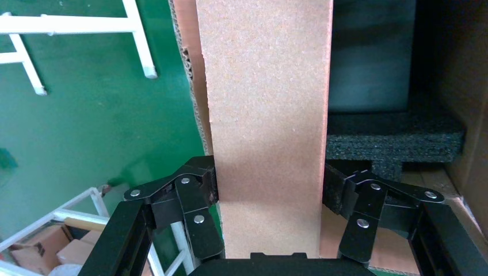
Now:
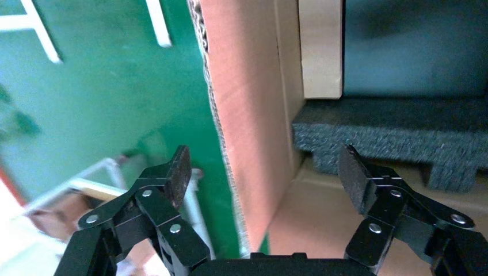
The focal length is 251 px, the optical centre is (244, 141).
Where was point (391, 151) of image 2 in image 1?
[339, 154]
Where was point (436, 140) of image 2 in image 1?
[370, 142]
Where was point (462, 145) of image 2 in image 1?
[388, 146]
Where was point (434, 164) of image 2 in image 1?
[372, 162]
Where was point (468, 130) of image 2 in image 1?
[391, 133]
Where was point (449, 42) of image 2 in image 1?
[376, 67]
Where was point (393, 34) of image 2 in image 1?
[335, 62]
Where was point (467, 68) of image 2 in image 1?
[392, 86]
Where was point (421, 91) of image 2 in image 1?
[362, 105]
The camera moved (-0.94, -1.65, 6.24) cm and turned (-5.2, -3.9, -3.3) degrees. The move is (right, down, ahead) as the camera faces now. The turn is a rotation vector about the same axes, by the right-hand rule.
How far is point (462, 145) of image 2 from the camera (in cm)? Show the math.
In image 1: (388, 146)
Lens distortion: small
Corrected for the turn = (388, 146) rotated by (5.2, 3.9, 3.3) degrees = (412, 132)
Disparity in x = 412 − 462 = -50 px
Pixels from centre = 412 − 244 = 168 px
Depth = (focal length × move right − pixels from centre × move ahead) / disparity = (251 × (-0.94) − 168 × 6.24) / (-50) = (-235.94 − 1048.32) / (-50) = -1284.26 / (-50) = 25.7 cm
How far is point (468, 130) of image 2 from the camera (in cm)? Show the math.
In image 1: (391, 133)
Lens distortion: small
Corrected for the turn = (391, 133) rotated by (5.2, 3.9, 3.3) degrees = (417, 119)
Disparity in x = 417 − 468 = -51 px
Pixels from centre = 417 − 244 = 173 px
Depth = (focal length × move right − pixels from centre × move ahead) / disparity = (251 × (-0.94) − 173 × 6.24) / (-51) = (-235.94 − 1079.52) / (-51) = -1315.46 / (-51) = 25.8 cm
